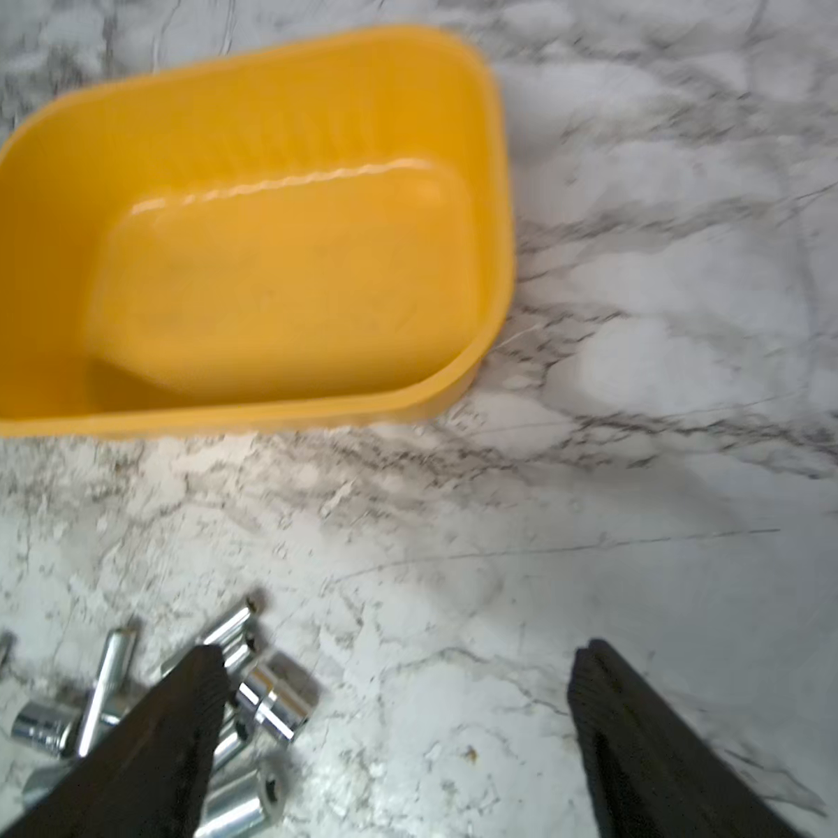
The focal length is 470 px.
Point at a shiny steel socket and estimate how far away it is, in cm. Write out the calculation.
Location: (274, 705)
Edge pixels: (245, 677), (299, 730)
Apparent size = sqrt((299 - 245)**2 + (730 - 677)**2) = 76 px
True size ~ 3.1 cm
Depth = focal length * true size / apparent size = 470 * 3.1 / 76 = 19.2 cm
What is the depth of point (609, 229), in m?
0.23
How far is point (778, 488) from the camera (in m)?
0.19
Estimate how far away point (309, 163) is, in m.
0.26
